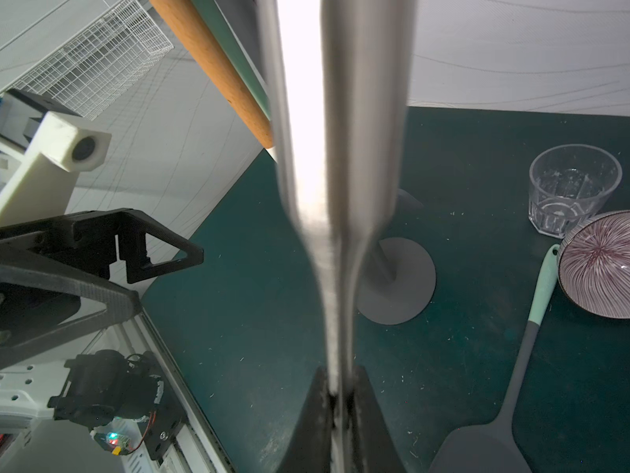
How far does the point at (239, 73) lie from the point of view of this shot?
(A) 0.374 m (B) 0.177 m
(B) 0.177 m
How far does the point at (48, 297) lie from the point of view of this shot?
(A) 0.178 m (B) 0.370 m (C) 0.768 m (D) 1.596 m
(A) 0.178 m
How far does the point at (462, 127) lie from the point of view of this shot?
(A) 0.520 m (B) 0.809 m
(A) 0.520 m
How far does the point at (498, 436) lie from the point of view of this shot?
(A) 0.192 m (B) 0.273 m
(B) 0.273 m
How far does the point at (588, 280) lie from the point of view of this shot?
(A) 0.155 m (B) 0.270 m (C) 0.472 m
(B) 0.270 m
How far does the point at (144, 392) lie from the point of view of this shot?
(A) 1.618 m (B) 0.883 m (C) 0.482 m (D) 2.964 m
(C) 0.482 m
